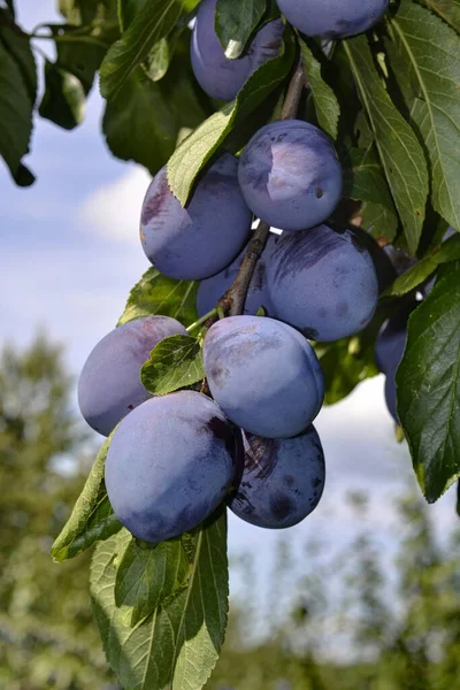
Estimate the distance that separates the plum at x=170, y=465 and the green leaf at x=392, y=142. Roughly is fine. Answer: About 142 mm.
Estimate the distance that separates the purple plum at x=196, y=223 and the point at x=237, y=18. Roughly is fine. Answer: About 70 mm.
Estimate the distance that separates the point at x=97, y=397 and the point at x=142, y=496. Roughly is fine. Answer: About 55 mm.
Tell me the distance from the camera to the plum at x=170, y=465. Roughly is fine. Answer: About 399 mm.
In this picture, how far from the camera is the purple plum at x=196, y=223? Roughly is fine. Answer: About 454 mm.
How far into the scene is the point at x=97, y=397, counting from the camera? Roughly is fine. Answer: About 444 mm.
